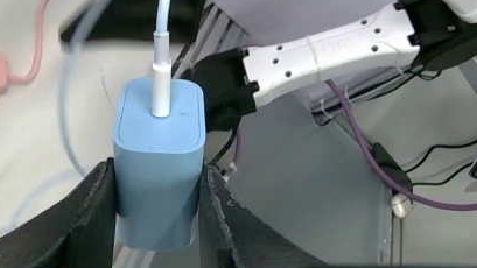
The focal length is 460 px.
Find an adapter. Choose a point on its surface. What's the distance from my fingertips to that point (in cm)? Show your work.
Where the fingertips would meet: pixel (160, 173), depth ≈ 14.9 cm
Adapter: pixel (159, 152), depth ≈ 12.6 cm
Forward = object depth − fingertip depth = 12.6 − 14.9 = -2.3 cm
Right of the fingertips ≈ 0.0 cm
Down from the fingertips ≈ -0.9 cm
Total distance = √(forward² + right² + down²) = √((-2.3)² + 0.0² + (-0.9)²) = 2.5 cm
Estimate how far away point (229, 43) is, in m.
0.830
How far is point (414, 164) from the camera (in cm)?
105.6
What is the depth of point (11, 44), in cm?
55.6
